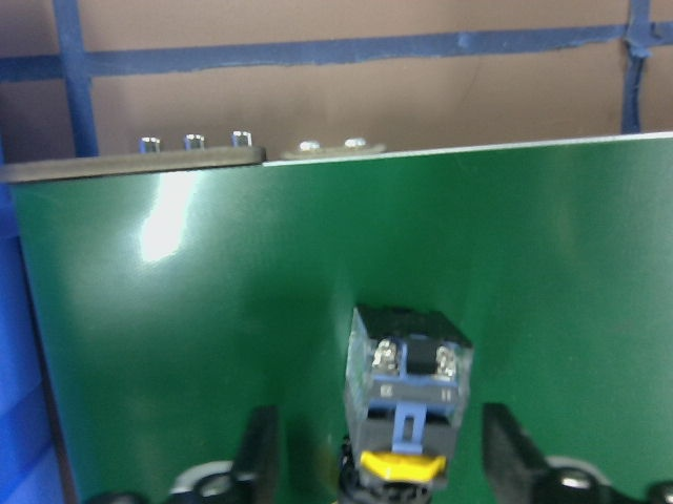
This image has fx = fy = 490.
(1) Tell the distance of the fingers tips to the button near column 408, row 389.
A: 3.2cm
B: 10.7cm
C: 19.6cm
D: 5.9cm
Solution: A: 3.2cm
